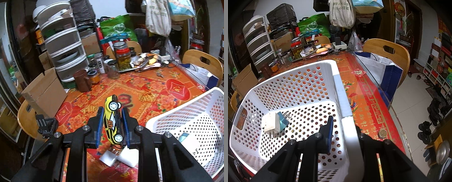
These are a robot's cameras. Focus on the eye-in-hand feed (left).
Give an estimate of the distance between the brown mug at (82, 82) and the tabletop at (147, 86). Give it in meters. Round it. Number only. 0.36
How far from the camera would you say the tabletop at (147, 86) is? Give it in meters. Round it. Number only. 0.47
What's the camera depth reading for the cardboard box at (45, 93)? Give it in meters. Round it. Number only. 0.39
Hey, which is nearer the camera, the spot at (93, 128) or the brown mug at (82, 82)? spot at (93, 128)
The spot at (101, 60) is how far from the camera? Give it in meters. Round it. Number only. 0.61
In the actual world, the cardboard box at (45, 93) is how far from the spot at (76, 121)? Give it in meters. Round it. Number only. 0.22
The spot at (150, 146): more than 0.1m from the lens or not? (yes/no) no
